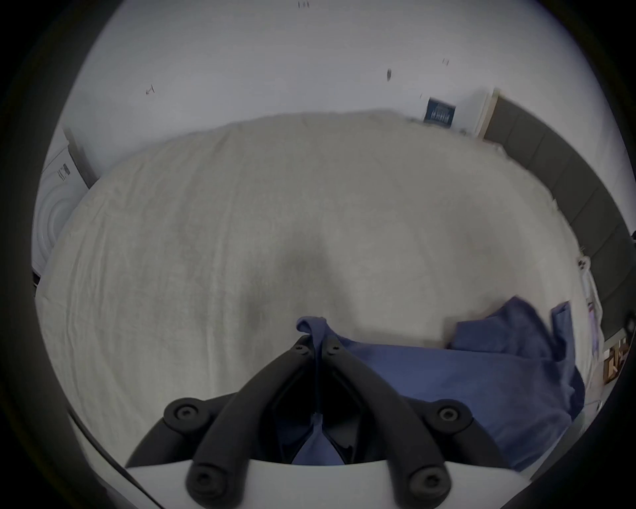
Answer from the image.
For the point at (x=216, y=377) versus the point at (x=439, y=130), the deeper object is the point at (x=439, y=130).
The point at (x=163, y=318) appears at a camera distance of 6 in.
Judging by eye, the point at (x=341, y=356) is 3 in from the camera.
